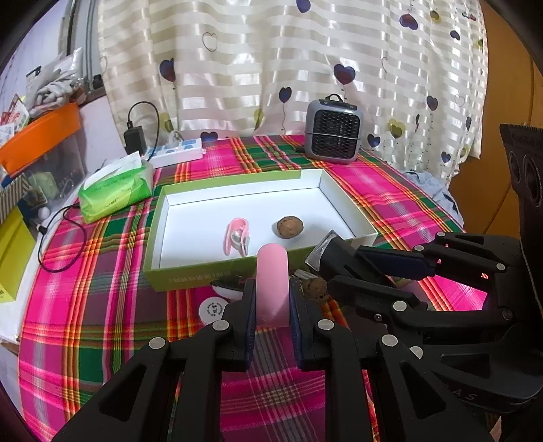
The walnut seen at 289,226 and the green box seen at 190,275 are 12 cm apart.
Of the walnut seen at 289,226 and the white round lid seen at 212,308, the one nearer the lens is the white round lid.
The span of the walnut seen at 289,226 from edge to edge is 3 cm.
The green box seen at 190,275 is at a depth of 18 cm.
